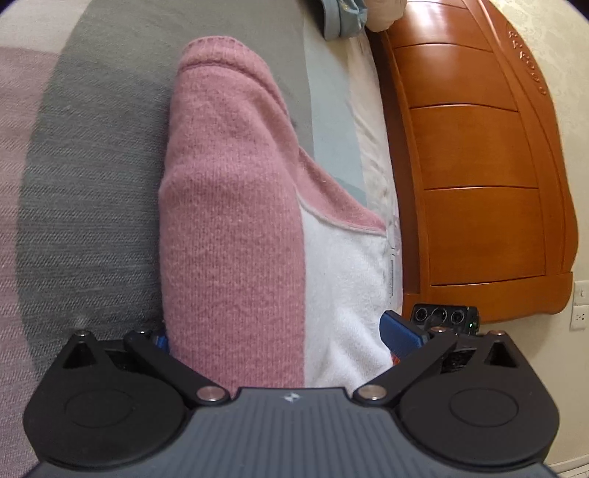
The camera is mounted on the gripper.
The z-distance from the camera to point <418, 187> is 652 millimetres.
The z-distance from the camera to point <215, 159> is 96 millimetres.
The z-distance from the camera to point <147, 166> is 106 millimetres.
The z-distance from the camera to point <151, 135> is 107 millimetres.
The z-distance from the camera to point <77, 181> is 78 millimetres.
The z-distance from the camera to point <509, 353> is 69 millimetres.
